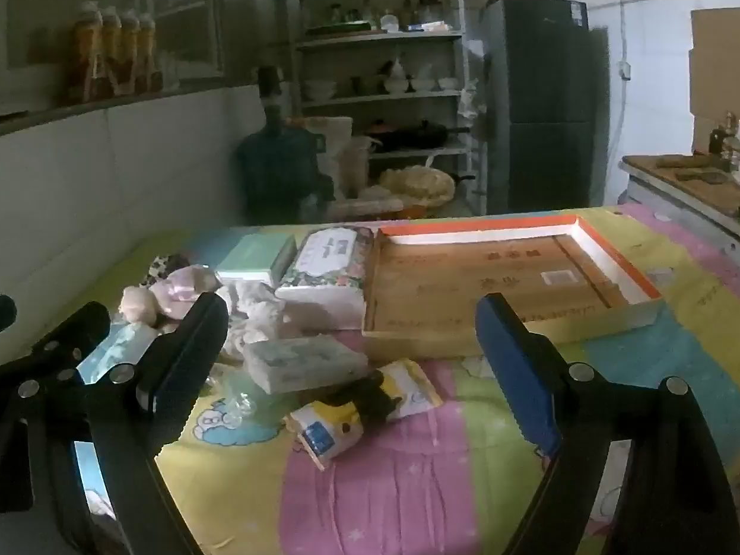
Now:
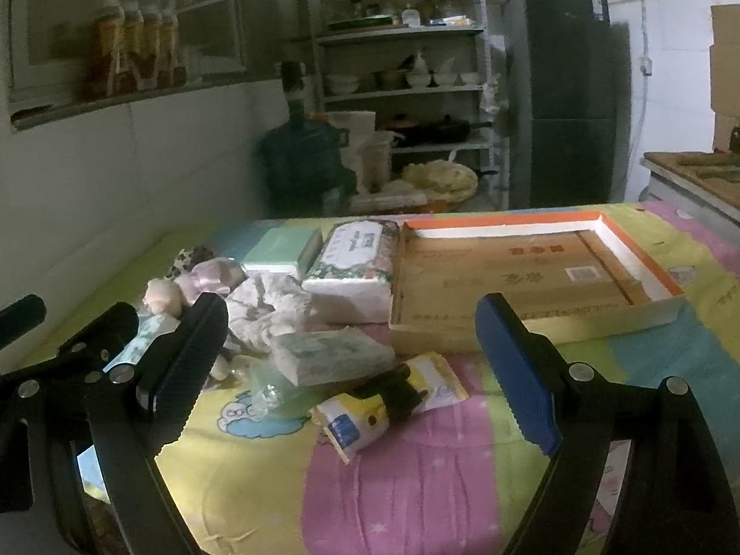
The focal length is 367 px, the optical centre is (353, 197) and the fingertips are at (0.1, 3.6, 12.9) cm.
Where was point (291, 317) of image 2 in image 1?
[265, 324]
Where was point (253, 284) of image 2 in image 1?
[227, 292]
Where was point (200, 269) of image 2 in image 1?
[175, 276]
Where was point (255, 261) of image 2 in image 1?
[229, 269]
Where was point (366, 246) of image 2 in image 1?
[339, 252]
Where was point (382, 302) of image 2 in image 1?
[355, 309]
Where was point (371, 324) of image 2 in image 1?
[344, 331]
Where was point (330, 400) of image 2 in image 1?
[303, 408]
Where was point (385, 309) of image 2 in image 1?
[358, 316]
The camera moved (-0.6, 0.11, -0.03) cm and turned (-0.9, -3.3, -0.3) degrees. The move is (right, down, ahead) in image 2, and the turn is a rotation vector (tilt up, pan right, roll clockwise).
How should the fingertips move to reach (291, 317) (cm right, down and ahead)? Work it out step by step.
Match in image 1: (265, 324)
Lens distortion: small
Corrected for the turn = (265, 324) rotated by (0.9, 3.3, 0.3) degrees = (287, 316)
Parallax in x = 287 - 291 = -4 px, too small to triangulate
Estimated depth ≈ 28.1 cm
Right of the camera ≈ -5.0 cm
Down from the camera ≈ 9.6 cm
From the fingertips = (right, down, depth) - fingertips = (-5.0, 9.6, 28.1) - (0.1, 3.6, 12.9) = (-5.1, 6.0, 15.2) cm
Would the fingertips close on that exact spot? no
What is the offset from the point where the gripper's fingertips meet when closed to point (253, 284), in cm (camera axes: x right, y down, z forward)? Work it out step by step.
Match in image 1: (227, 292)
Lens distortion: small
Corrected for the turn = (227, 292) rotated by (0.9, 3.3, 0.3) degrees = (250, 284)
Parallax in x = 250 - 253 = -3 px, too small to triangulate
Estimated depth ≈ 32.7 cm
Right of the camera ≈ -9.4 cm
Down from the camera ≈ 8.1 cm
From the fingertips = (right, down, depth) - fingertips = (-9.4, 8.1, 32.7) - (0.1, 3.6, 12.9) = (-9.5, 4.5, 19.8) cm
Would the fingertips close on that exact spot? no
